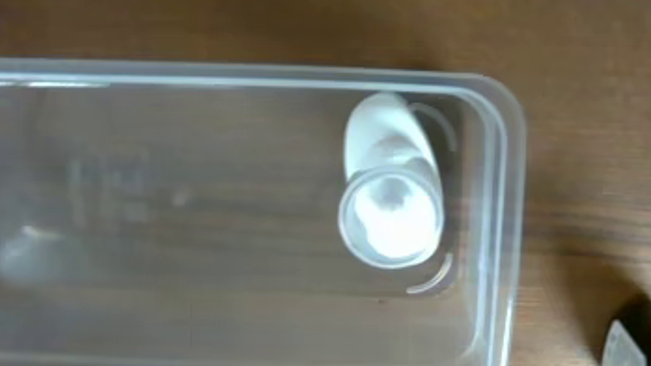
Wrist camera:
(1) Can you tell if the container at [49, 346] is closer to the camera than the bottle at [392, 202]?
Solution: no
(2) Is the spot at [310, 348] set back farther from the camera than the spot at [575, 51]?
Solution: yes
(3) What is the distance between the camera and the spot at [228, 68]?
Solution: The camera's distance to the spot at [228, 68] comes out to 31.6 cm.
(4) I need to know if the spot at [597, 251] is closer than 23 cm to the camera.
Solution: no
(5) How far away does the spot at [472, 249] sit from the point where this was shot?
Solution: Measured from the camera, the spot at [472, 249] is 31.4 cm away.
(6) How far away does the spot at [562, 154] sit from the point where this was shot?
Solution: Measured from the camera, the spot at [562, 154] is 29.7 cm away.
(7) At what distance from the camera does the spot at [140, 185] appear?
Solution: The estimated depth of the spot at [140, 185] from the camera is 33.8 cm.
